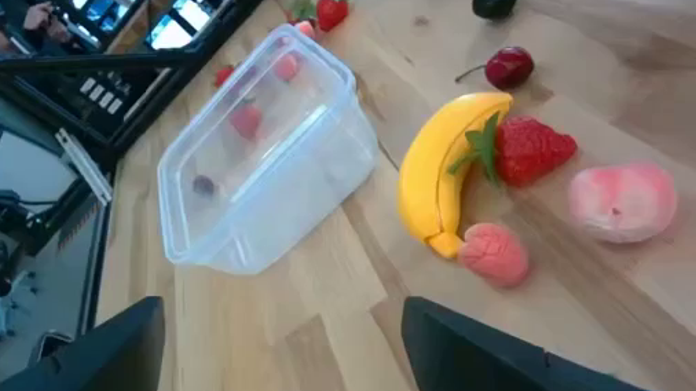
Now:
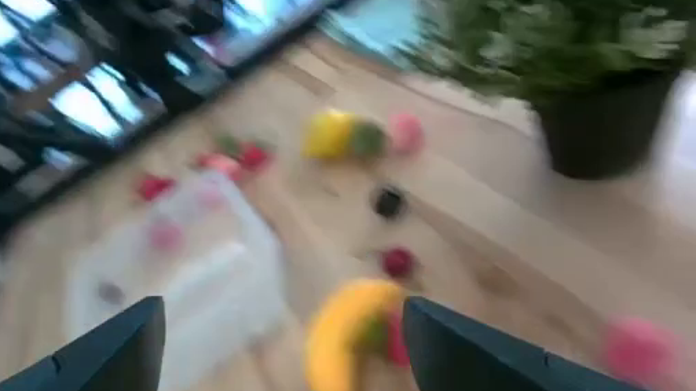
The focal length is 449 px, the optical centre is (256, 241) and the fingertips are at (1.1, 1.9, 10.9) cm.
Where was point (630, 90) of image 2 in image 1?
out of view
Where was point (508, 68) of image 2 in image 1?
out of view
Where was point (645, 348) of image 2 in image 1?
out of view
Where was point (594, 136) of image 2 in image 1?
out of view
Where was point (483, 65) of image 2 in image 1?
out of view
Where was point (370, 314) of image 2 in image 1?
[473, 128]
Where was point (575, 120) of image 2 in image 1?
out of view
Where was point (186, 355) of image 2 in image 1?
[277, 227]
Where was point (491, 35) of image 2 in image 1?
out of view
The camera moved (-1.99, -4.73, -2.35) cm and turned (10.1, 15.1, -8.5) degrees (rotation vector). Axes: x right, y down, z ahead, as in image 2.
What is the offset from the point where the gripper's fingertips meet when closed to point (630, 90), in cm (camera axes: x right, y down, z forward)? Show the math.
In image 1: out of view, so can't triangulate
Estimated depth ≈ 24.1 cm
Right of the camera ≈ 20.4 cm
Down from the camera ≈ -8.2 cm
Offset = (right, down, depth) − fingertips = (20.4, -8.2, 24.1) − (1.1, 1.9, 10.9) = (19.3, -10.1, 13.2) cm
Between the fingers? no
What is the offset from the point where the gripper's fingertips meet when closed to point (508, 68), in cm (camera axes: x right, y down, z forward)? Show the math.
In image 1: out of view, so can't triangulate
Estimated depth ≈ 23.9 cm
Right of the camera ≈ 13.6 cm
Down from the camera ≈ -9.3 cm
Offset = (right, down, depth) − fingertips = (13.6, -9.3, 23.9) − (1.1, 1.9, 10.9) = (12.5, -11.2, 13.0) cm
Between the fingers? no
